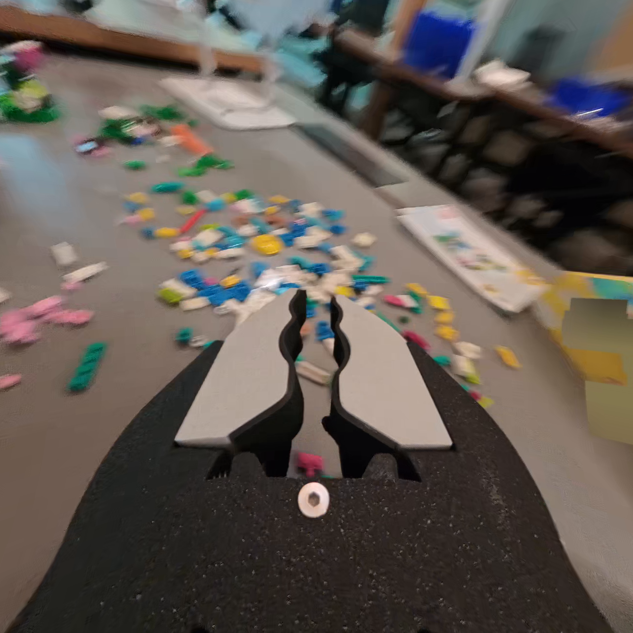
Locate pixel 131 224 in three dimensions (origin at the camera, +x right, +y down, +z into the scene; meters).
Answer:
(-0.182, -0.090, 0.260)

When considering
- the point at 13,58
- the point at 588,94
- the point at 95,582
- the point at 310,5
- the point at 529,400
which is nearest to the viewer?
the point at 95,582

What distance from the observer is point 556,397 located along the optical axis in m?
0.257

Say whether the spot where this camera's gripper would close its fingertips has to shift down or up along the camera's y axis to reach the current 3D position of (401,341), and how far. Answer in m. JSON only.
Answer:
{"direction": "down", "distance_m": 0.019}

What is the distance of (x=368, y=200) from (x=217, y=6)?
4.364 feet

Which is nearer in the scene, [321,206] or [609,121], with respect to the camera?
[321,206]

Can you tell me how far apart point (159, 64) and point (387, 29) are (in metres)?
2.931

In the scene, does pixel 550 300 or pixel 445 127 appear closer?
pixel 550 300

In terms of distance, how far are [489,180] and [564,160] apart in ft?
7.938

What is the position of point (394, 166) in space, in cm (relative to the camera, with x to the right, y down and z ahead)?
(16.1, -31.0, 54.9)

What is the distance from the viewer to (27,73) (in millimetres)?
319

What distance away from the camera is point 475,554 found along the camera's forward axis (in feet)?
0.141

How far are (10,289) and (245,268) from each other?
6.65 inches

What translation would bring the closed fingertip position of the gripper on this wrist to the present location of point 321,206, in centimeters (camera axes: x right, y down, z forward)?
(0.7, -14.4, 23.0)

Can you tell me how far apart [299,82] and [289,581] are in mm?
3501

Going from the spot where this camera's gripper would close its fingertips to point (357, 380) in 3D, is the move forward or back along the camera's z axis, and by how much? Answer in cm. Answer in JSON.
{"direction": "back", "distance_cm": 6.4}

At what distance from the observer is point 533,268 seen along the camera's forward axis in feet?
1.364

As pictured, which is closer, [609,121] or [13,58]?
[13,58]

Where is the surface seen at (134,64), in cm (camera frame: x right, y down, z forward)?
(-37.2, -51.4, 54.1)

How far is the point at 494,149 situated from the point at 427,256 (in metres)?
3.834

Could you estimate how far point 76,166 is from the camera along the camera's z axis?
0.966ft

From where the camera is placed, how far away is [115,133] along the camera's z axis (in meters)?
0.348

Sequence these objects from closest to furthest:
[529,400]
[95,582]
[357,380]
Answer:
[95,582] < [357,380] < [529,400]

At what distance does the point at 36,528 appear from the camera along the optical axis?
125 mm

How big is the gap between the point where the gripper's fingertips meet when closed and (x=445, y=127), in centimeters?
289.7

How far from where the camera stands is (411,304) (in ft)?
0.923

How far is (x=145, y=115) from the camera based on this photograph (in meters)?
0.416
